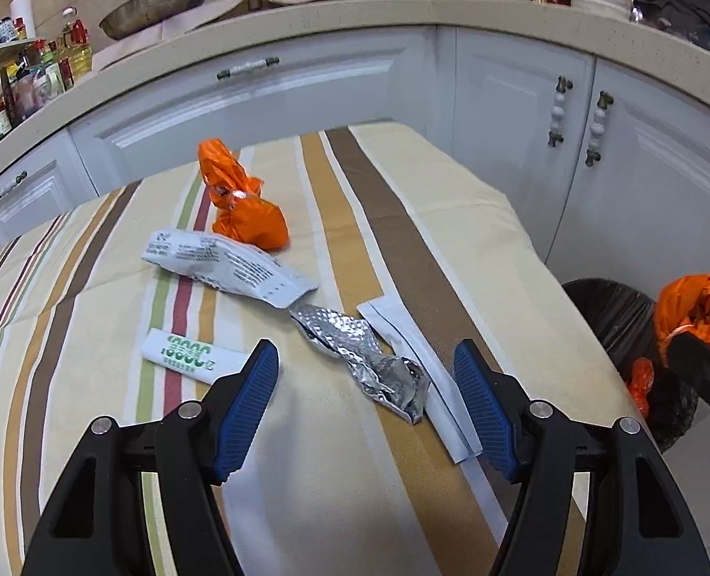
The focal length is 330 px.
The image puts the surface at (361, 142) at a depth of thirteen inches.
Between the surface at (198, 198) and the surface at (373, 205), the one that lies farther from the camera is the surface at (198, 198).
From the viewpoint of this photo, the surface at (314, 284) is eight inches away.
The surface at (249, 479) lies at a distance from the surface at (355, 86) of about twenty-seven inches.
Comparing the surface at (249, 479) with the surface at (137, 355), the nearer to the camera is the surface at (249, 479).
From the viewpoint of this photo, the surface at (355, 86) is twenty-three inches away.
The surface at (373, 205) lies at a distance from the surface at (361, 142) of about five inches.
The actual distance between the surface at (137, 355) and the surface at (198, 198) is close to seven inches.
